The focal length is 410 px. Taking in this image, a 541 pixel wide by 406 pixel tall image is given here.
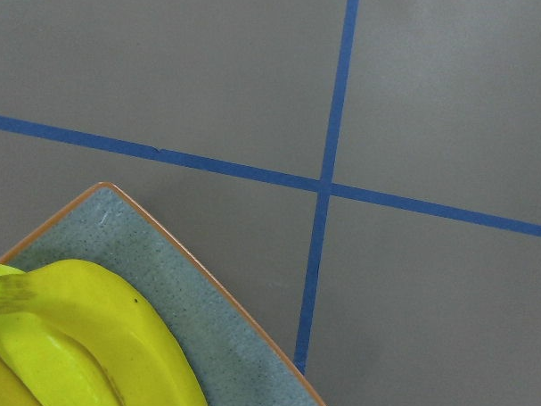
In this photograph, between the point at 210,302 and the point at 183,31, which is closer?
the point at 210,302

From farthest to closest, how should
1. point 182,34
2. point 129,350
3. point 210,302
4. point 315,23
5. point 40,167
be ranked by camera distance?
point 315,23 > point 182,34 > point 40,167 > point 210,302 > point 129,350

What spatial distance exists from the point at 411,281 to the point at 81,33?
1.069 feet

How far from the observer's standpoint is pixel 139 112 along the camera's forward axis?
0.316 m

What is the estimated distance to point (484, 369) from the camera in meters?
0.345

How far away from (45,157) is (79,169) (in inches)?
1.01

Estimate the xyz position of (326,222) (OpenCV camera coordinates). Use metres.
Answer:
(0.045, 0.016, 0.334)

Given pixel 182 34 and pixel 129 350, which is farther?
pixel 182 34

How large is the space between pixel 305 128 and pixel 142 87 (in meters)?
0.132

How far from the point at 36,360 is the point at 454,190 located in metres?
0.329

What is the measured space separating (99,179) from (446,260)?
286 millimetres

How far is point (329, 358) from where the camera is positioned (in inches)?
12.70

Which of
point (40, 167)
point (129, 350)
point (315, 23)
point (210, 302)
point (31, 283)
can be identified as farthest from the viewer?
point (315, 23)

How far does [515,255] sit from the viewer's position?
14.24 inches

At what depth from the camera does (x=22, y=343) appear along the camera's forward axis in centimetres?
21.5

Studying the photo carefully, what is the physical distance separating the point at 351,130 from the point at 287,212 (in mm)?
89

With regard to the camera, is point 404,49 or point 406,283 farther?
point 404,49

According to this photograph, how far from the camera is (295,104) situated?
0.340 meters

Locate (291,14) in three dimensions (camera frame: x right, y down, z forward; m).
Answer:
(0.018, -0.158, 0.348)

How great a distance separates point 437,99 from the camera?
14.32 inches

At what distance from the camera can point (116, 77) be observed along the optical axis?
31.6 cm

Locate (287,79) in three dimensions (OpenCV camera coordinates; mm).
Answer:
(14, -101, 341)

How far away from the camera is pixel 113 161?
30.9 cm
